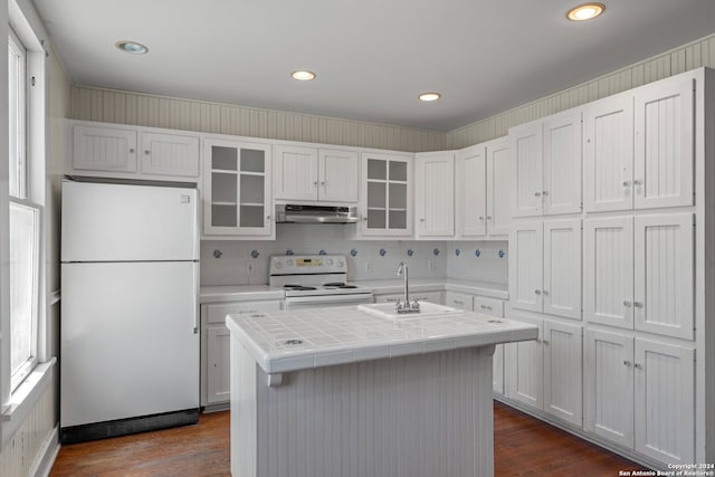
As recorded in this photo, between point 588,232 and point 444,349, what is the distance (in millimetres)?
1545

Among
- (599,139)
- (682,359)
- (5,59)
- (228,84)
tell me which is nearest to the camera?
(5,59)

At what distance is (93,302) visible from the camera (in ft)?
9.87

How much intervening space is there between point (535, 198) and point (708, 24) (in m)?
1.36

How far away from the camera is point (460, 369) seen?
89.8 inches

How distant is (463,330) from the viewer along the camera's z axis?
2121mm

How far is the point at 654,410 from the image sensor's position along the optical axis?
2549 mm

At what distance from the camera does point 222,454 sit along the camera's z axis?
285cm

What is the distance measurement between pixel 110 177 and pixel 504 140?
312cm

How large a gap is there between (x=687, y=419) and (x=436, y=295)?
219 cm

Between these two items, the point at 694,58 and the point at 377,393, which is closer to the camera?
the point at 377,393

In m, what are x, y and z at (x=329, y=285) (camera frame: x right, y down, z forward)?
(-0.27, 0.44, 4.27)

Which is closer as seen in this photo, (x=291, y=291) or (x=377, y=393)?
(x=377, y=393)

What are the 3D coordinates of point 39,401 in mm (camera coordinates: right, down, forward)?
(-1773, 910, 2533)

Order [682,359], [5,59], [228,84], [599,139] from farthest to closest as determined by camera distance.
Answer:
1. [228,84]
2. [599,139]
3. [682,359]
4. [5,59]

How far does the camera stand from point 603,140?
2.84 meters

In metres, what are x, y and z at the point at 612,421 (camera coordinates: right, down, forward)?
(1.56, 1.12, 2.78)

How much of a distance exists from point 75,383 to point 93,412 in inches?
9.0

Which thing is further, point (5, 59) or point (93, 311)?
point (93, 311)

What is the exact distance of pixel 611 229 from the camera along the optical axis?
277cm

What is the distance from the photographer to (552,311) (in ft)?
10.4

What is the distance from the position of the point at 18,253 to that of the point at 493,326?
2386 mm

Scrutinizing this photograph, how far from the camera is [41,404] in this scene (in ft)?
8.45
